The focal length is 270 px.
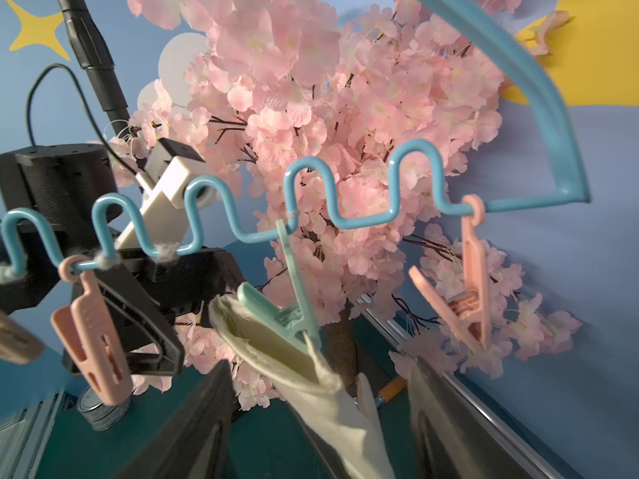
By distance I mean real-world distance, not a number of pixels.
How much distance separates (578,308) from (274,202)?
1.166 feet

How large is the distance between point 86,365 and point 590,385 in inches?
18.41

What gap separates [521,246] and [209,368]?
38.7 centimetres

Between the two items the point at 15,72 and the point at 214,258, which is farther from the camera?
the point at 15,72

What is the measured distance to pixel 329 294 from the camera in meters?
0.341

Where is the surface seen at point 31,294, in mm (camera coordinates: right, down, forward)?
(-243, 43, 225)

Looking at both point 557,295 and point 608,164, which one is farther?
point 557,295

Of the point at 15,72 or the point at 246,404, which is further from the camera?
the point at 15,72

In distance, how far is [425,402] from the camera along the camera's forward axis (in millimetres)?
85

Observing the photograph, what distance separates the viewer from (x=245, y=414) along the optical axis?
1.844 feet

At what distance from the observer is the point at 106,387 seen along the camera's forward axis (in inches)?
5.59

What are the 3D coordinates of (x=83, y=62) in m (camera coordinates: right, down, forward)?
(-0.259, -0.181, 0.278)

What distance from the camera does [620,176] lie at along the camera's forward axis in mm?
232

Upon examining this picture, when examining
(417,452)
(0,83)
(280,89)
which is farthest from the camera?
(0,83)

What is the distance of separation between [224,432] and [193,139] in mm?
276

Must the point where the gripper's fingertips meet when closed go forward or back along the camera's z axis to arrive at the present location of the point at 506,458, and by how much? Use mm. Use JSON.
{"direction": "back", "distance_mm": 37}

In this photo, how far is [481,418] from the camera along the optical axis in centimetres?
43.2

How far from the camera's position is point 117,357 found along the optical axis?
14.8 centimetres

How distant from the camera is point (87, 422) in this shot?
604 millimetres

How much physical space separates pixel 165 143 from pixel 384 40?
0.919ft

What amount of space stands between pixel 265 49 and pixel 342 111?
0.159 meters

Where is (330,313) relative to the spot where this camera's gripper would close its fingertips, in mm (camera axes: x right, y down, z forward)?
(15, 47, 277)

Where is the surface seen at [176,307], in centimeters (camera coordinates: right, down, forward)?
(-10.6, 4.7, 20.0)

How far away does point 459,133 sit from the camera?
0.237 m

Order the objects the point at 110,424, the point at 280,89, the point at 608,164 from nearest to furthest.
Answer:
the point at 280,89 → the point at 608,164 → the point at 110,424

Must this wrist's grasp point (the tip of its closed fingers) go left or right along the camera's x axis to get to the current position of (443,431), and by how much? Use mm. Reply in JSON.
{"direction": "right", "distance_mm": 34}

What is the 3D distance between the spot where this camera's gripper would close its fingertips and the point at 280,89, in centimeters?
18.8
